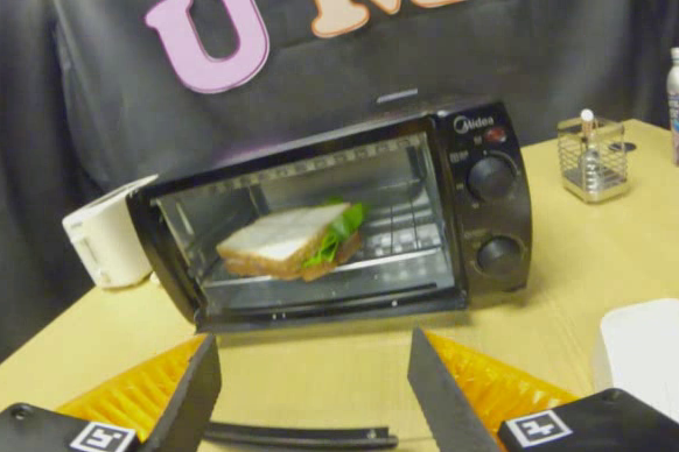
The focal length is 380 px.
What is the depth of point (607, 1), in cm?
52.1
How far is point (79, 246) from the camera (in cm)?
60.1
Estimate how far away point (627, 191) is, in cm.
40.5
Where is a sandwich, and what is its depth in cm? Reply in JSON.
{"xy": [298, 242], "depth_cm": 32.8}
